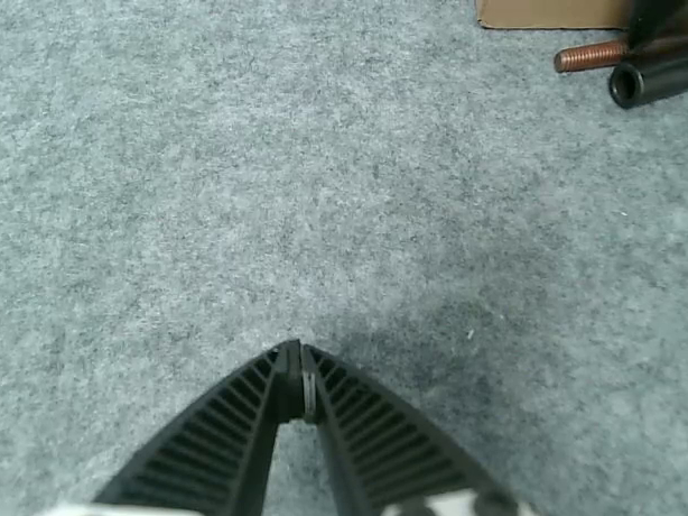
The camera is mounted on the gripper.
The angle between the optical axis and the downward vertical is 26 degrees.
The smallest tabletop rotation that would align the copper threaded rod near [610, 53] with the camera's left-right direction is 7 degrees.
